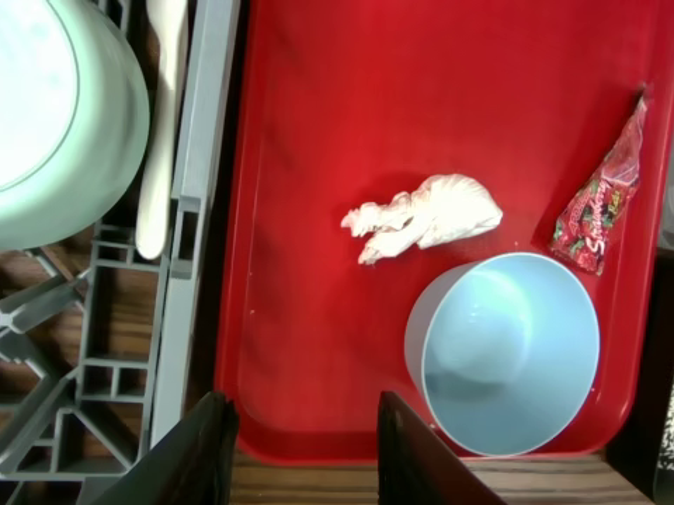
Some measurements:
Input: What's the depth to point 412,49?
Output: Approx. 284 mm
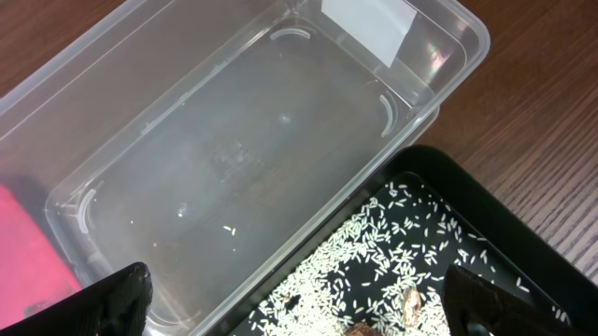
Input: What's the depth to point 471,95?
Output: Approx. 264 mm
